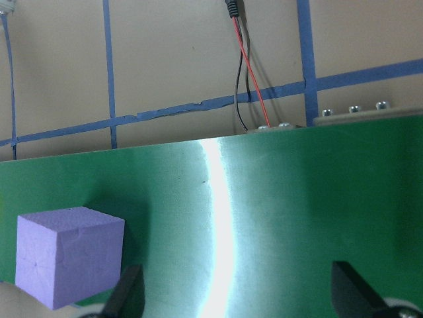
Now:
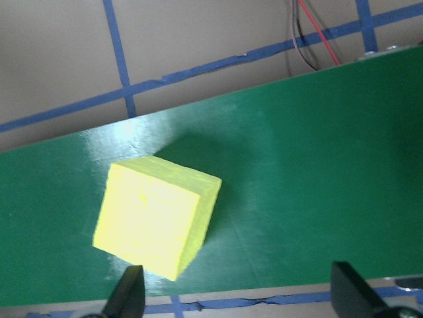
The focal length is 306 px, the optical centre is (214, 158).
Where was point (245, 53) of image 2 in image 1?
[200, 102]
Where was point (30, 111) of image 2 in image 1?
[51, 127]
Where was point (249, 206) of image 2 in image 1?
[148, 251]
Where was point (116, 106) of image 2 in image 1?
[103, 134]
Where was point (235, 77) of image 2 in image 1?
[190, 123]
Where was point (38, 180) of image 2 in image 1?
[25, 188]
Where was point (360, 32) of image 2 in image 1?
[302, 94]
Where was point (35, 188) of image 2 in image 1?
[23, 194]
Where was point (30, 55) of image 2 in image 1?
[56, 82]
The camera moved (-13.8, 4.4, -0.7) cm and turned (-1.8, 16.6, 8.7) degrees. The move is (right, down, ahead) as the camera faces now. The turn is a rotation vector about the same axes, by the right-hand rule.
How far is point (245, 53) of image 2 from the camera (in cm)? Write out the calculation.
Same point in image 1: (200, 102)
Lens distortion: small
Without the rotation = (200, 102) rotated by (1.8, -16.6, -8.7) degrees = (97, 98)
Shift in x = 97 - 245 = -148 px
Pixels from centre = 97 - 214 = -117 px
Depth = (focal length × move right - pixels from centre × move ahead) / shift = (306 × (-13.8) - (-117) × (-0.7)) / (-148) = (-4222.8 - 81.9) / (-148) = -4304.7 / (-148) = 29.1 cm
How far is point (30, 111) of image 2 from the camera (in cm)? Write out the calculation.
Same point in image 1: (51, 127)
Lens distortion: small
Without the rotation = (51, 127) rotated by (1.8, -16.6, -8.7) degrees = (-93, 148)
Shift in x = -93 - 30 = -123 px
Pixels from centre = -93 - 214 = -307 px
Depth = (focal length × move right - pixels from centre × move ahead) / shift = (306 × (-13.8) - (-307) × (-0.7)) / (-123) = (-4222.8 - 214.9) / (-123) = -4437.7 / (-123) = 36.1 cm
